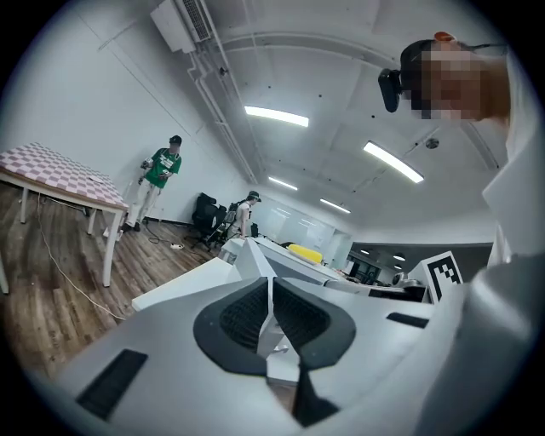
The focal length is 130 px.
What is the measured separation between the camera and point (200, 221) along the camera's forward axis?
3103mm

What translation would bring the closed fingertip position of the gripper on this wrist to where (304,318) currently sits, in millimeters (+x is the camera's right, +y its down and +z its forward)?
(13, 11, -43)

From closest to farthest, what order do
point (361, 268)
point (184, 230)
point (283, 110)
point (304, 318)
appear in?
1. point (304, 318)
2. point (283, 110)
3. point (184, 230)
4. point (361, 268)

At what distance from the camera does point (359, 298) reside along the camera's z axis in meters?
0.06

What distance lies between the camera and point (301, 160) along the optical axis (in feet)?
14.13

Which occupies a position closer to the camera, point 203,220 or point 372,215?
point 203,220

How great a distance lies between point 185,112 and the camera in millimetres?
1984

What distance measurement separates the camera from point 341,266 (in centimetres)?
467.5

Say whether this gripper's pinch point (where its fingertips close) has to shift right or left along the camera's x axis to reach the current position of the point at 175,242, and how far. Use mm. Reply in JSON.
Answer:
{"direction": "left", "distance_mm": 1881}

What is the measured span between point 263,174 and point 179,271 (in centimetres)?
526.3

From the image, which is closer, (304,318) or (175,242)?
(304,318)

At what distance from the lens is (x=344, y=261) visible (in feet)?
15.40

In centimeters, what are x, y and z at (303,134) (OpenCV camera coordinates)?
(87.6, -221.5, 311.7)

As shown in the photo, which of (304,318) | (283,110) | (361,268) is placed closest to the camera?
(304,318)

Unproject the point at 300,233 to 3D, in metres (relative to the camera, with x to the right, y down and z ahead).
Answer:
(1.169, 0.715, 5.128)

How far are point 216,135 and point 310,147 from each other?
2736 mm

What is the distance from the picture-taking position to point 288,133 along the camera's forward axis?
3.30 m

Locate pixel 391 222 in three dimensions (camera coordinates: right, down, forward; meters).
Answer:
(3.782, 0.206, 3.203)

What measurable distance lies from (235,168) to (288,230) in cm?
324.0

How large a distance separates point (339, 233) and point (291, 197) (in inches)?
99.98

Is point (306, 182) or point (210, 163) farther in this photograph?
point (306, 182)

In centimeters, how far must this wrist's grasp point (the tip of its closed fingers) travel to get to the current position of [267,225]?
526.3

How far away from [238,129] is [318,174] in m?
3.30

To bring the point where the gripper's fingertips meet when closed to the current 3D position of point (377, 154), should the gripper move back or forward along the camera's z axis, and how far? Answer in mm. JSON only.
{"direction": "forward", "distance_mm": 1467}

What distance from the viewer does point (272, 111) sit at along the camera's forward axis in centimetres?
182.7

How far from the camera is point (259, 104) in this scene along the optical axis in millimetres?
2641

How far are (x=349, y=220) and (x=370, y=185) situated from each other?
1.86 m
